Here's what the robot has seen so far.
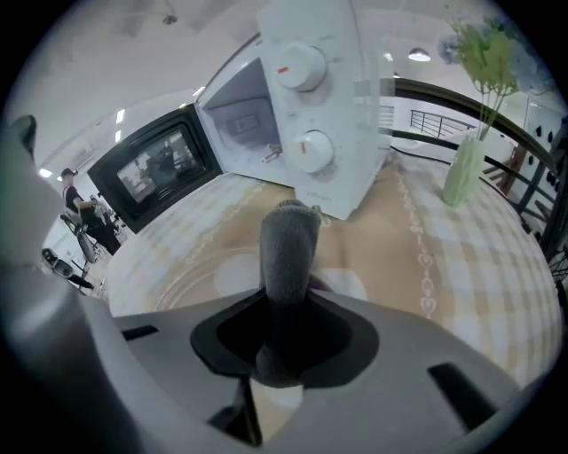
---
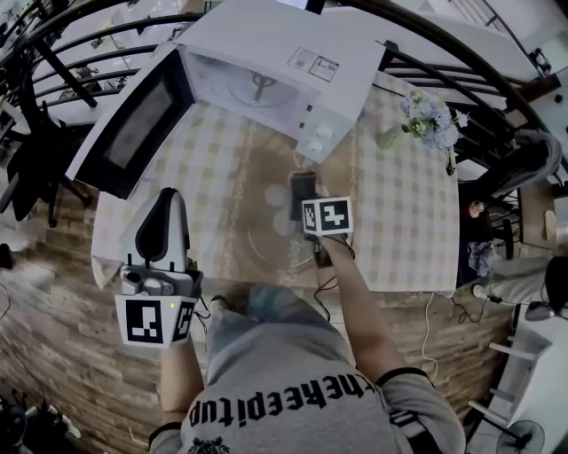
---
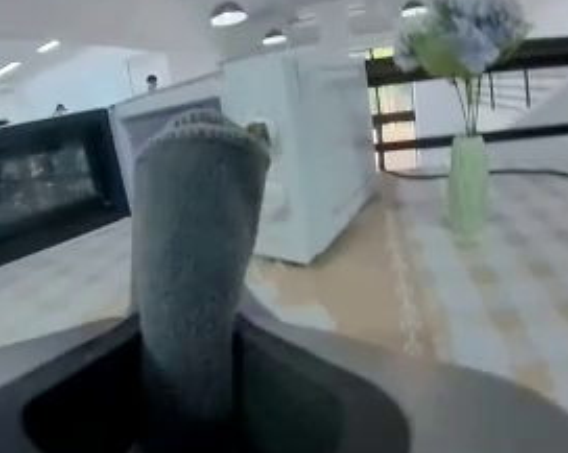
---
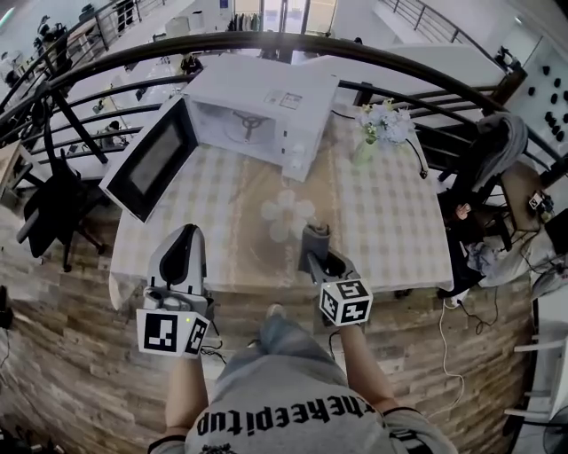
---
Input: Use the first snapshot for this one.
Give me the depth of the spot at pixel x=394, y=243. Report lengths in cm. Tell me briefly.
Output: It's roughly 13.5 centimetres from the lens.
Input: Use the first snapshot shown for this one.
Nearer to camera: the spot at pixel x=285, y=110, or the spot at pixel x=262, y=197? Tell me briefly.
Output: Closer: the spot at pixel x=285, y=110
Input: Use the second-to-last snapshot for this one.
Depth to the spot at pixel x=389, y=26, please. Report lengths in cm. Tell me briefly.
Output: It's 574.5 centimetres away.
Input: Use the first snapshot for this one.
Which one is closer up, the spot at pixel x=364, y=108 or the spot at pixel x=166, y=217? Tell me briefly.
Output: That's the spot at pixel x=364, y=108.
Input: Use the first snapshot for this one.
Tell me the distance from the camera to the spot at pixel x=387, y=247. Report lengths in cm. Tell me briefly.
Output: The spot at pixel x=387, y=247 sits about 13.5 centimetres away.
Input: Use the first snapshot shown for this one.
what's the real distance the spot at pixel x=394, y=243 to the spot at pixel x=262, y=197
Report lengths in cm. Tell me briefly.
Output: It comes to 23.5 centimetres.
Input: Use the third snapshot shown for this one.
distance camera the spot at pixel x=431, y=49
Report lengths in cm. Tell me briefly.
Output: 32.2 centimetres from the camera.
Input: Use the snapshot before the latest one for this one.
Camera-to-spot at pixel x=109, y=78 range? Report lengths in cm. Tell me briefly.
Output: About 544.2 centimetres.
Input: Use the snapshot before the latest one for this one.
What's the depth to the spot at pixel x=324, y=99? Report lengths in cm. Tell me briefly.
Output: About 38.6 centimetres from the camera.
